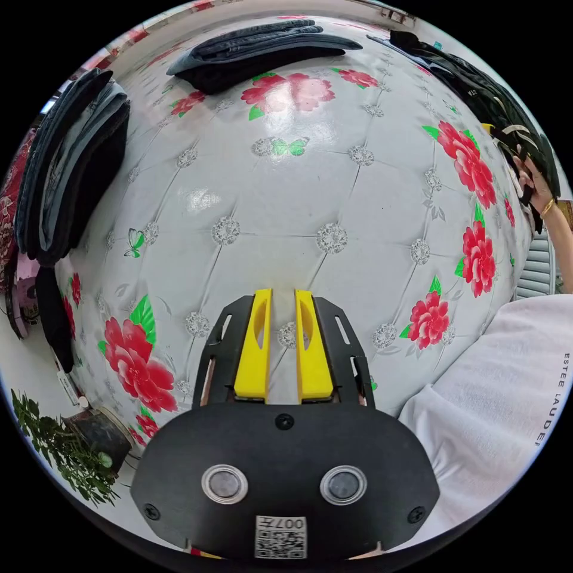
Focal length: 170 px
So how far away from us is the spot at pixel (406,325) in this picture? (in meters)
0.205 m

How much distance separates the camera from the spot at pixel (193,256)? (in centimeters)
19.7 cm

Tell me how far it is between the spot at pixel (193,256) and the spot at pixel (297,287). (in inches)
5.6 in

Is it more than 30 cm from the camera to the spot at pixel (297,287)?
no

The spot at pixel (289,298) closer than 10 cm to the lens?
no

